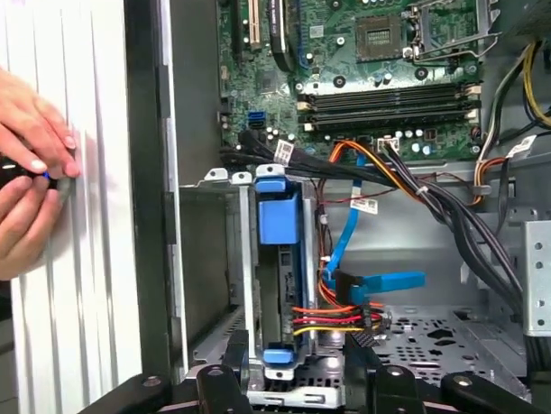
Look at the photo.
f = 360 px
<question>With point (507, 249) as zero, what's the depth of point (435, 60)? Use a full sentence.</question>
<answer>Relative to point (507, 249), point (435, 60) is further back by 6.0 cm.</answer>
<question>How far does point (136, 57) lie from the point of view of this shot? Use a full sentence.</question>
<answer>The depth of point (136, 57) is 21.2 cm.</answer>
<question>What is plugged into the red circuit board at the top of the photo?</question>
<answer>The circuit board is green, not red</answer>
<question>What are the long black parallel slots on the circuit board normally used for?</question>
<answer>Holding memory modules</answer>
<question>Estimate how far from the lens the point located at (280, 224) is. Use a full sentence.</question>
<answer>The range from the camera to the point located at (280, 224) is 21.5 cm.</answer>
<question>Depth of point (93, 25) minus depth of point (379, 251)? Use a full sentence.</question>
<answer>Subtracting the depth of point (379, 251) from that of point (93, 25) gives 6.0 cm.</answer>
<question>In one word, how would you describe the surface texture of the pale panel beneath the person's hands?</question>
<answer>Ribbed</answer>
